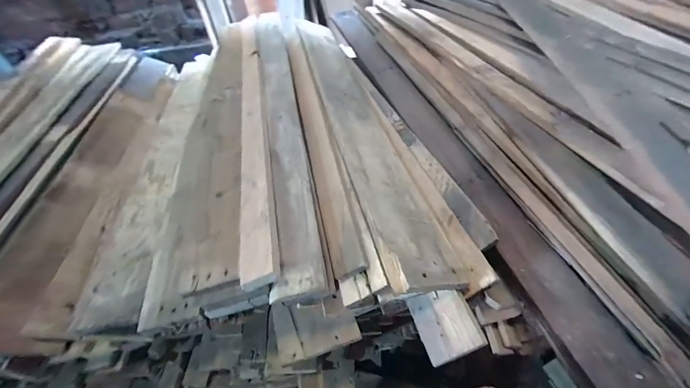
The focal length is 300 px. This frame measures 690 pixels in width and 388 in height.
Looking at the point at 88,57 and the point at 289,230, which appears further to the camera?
the point at 88,57

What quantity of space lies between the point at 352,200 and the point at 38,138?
0.91 m

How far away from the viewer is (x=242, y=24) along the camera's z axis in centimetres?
120.0

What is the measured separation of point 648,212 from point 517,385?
983 mm

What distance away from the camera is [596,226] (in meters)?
0.53

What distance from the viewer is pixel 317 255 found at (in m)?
0.47

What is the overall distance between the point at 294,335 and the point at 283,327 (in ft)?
0.08

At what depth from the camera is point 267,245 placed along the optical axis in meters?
0.44

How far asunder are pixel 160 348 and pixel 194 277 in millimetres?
312

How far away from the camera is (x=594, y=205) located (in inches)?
21.62

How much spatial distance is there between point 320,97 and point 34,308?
734 mm

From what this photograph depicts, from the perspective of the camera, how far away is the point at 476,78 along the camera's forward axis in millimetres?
869

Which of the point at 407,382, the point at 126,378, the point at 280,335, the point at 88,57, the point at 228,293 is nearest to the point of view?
the point at 228,293

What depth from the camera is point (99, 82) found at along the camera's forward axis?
40.45 inches

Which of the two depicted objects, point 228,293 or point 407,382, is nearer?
point 228,293

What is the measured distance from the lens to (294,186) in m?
0.55

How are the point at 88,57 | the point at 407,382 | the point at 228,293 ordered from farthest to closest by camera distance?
1. the point at 407,382
2. the point at 88,57
3. the point at 228,293

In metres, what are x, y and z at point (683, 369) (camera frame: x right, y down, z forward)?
(0.464, 0.240, 0.408)

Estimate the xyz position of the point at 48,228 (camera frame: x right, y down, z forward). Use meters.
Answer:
(-0.635, 0.075, 0.638)

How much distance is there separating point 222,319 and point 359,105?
0.63m

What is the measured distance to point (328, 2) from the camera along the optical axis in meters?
1.66

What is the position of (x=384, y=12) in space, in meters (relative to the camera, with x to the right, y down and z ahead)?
(0.159, -0.726, 1.192)

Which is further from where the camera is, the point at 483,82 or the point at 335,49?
the point at 335,49
